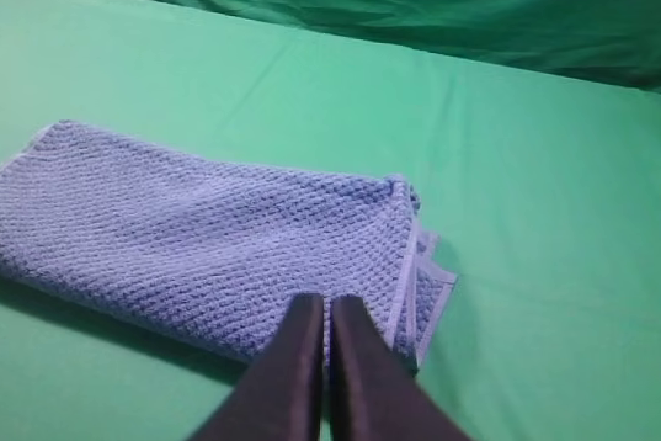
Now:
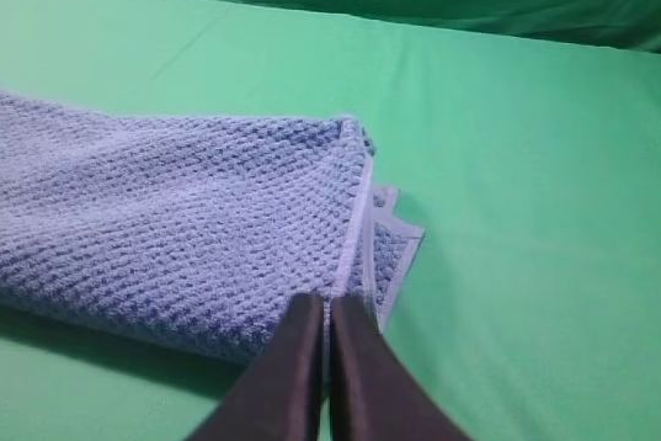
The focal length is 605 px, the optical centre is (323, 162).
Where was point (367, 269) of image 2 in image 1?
[410, 317]
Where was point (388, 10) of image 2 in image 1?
[437, 40]
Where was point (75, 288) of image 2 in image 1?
[195, 321]
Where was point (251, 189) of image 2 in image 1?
[320, 238]
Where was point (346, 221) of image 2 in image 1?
[395, 279]
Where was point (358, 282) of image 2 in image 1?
[403, 329]
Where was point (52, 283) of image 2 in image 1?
[177, 316]
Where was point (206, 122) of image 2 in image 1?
[284, 175]
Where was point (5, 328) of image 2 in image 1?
[142, 343]
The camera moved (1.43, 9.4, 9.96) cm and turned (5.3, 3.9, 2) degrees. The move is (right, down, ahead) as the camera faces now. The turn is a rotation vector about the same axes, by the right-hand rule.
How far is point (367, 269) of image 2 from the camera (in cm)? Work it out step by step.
Match in image 1: (410, 317)
Lens distortion: small
Without the rotation = (410, 317) rotated by (-5.3, -3.9, -2) degrees = (377, 374)
Shift in y = 374 - 269 = 105 px
Pixels from centre = 374 - 162 = 212 px
Depth = (focal length · move down - pixels from centre · move ahead) / shift = (605 · 9.4 - 212 · 9.96) / 105 = (5687 - 2111.52) / 105 = 3575.48 / 105 = 34.1 cm
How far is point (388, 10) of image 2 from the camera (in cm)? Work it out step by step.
Match in image 1: (437, 40)
Lens distortion: small
Without the rotation = (437, 40) rotated by (-5.3, -3.9, -2) degrees = (390, 95)
Shift in y = 95 - 10 = 85 px
Pixels from centre = 95 - 162 = -67 px
Depth = (focal length · move down - pixels from centre · move ahead) / shift = (605 · 9.4 - (-67) · 9.96) / 85 = (5687 - (-667.32)) / 85 = 6354.32 / 85 = 74.8 cm
